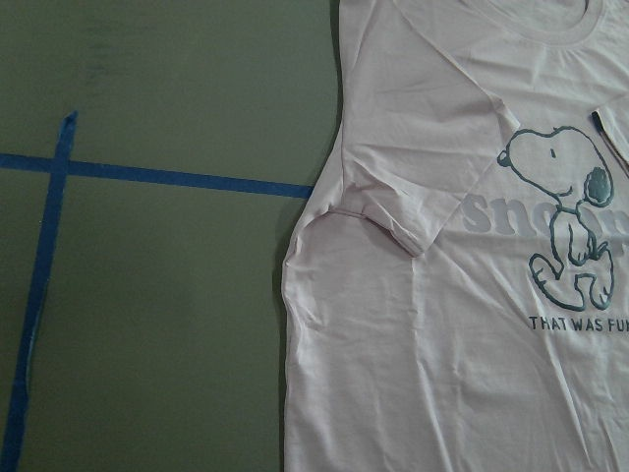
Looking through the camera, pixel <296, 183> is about 13.5 inches away.
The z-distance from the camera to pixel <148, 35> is 13.5 inches.
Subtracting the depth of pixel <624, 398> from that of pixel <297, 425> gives -2.8 inches.
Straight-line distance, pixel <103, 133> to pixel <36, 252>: 3.6 inches.
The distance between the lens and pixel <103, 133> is 12.4 inches.
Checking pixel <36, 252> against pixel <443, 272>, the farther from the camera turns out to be pixel <443, 272>.
